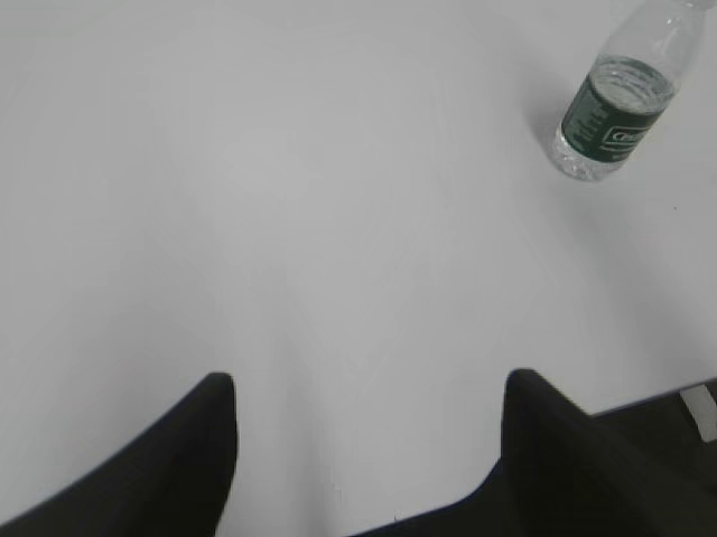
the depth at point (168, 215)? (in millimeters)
Roughly 432 mm from the viewpoint.
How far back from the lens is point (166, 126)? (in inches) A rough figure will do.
About 19 in.
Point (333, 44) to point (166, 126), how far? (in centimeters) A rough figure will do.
approx 19 cm
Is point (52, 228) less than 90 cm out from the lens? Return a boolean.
True
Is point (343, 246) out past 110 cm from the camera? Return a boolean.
False
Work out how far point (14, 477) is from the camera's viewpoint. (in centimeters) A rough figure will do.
Close to 33 cm.
